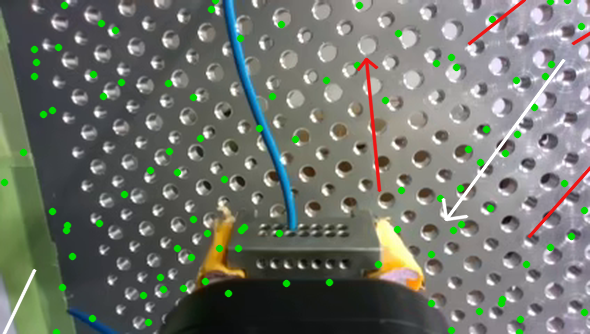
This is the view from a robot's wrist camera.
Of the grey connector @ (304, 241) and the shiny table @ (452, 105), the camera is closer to the grey connector.
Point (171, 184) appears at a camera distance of 9.4 inches.
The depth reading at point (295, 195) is 9.1 inches.
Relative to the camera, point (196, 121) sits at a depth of 9.0 inches.
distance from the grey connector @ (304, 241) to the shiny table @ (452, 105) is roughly 5.3 inches
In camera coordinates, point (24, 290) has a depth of 10.6 inches.
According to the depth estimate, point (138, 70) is 8.9 inches from the camera.
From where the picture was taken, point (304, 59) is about 8.4 inches away.
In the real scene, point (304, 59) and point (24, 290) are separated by 9.0 inches, point to point.
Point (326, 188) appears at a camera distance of 9.1 inches.
